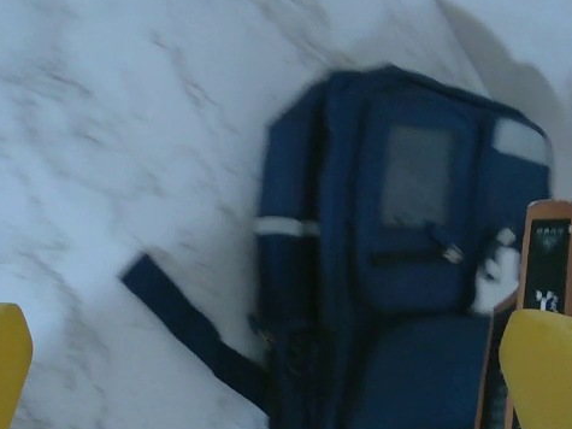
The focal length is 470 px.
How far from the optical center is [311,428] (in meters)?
0.355

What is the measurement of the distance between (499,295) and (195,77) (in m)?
0.336

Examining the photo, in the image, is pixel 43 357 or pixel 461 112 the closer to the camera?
pixel 43 357

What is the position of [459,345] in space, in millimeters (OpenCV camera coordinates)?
(145, 109, 408)

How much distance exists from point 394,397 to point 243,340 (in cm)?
12.2

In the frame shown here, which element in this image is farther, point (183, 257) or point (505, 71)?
point (505, 71)

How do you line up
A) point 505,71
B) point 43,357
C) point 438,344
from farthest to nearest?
point 505,71 > point 438,344 > point 43,357

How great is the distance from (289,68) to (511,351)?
0.346m

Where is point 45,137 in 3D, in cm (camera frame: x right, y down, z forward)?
(-14.9, -4.7, 28.0)

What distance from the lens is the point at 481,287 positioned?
432 millimetres

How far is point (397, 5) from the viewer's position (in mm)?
502

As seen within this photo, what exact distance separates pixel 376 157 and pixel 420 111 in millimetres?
59

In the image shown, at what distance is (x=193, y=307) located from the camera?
0.337 m

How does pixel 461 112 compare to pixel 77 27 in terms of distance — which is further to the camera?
pixel 461 112

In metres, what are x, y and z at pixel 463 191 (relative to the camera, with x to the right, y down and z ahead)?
(0.153, -0.021, 0.417)

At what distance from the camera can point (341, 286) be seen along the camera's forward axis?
1.155 feet

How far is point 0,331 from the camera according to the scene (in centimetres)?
8.5

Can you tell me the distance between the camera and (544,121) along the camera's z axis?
1.959ft

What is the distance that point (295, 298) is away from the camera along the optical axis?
344mm

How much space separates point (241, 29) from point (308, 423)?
0.308 metres

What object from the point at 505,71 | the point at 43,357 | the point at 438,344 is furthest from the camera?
the point at 505,71

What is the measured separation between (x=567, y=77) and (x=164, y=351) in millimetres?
518

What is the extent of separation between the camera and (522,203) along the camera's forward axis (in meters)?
0.466
